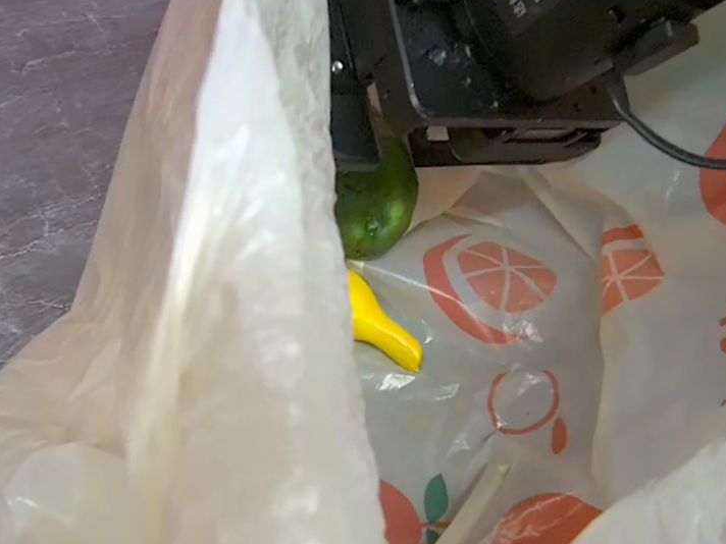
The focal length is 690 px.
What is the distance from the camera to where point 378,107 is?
21.0 centimetres

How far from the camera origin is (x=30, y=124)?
0.405 meters

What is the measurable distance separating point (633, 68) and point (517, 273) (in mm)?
117

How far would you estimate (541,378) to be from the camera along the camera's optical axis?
29.8cm

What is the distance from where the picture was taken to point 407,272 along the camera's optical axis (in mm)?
298

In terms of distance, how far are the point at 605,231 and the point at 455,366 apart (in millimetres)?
76

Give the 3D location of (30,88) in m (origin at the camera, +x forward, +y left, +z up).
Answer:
(0.429, 0.209, 0.105)

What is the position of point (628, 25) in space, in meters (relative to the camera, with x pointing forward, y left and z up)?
(0.185, -0.064, 0.055)

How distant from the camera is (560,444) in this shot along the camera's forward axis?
0.941ft

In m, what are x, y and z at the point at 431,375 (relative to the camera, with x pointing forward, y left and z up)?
(0.293, -0.028, -0.043)

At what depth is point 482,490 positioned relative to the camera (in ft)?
0.905

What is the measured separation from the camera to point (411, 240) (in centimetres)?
29.9

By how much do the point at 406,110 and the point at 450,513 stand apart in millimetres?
153

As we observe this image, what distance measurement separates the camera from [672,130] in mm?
236

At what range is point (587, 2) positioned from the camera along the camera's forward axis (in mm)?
184

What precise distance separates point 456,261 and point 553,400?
69 millimetres

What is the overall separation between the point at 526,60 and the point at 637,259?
93 millimetres
